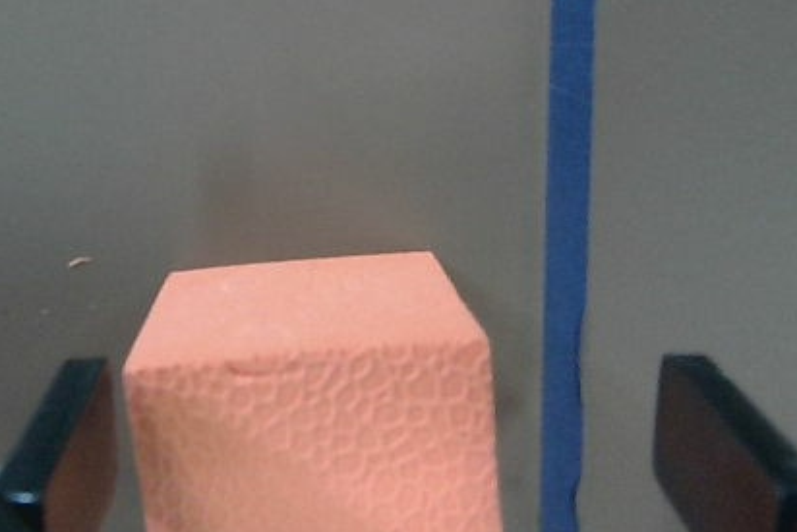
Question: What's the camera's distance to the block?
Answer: 14.7 centimeters

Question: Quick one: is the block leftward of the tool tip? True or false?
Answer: true

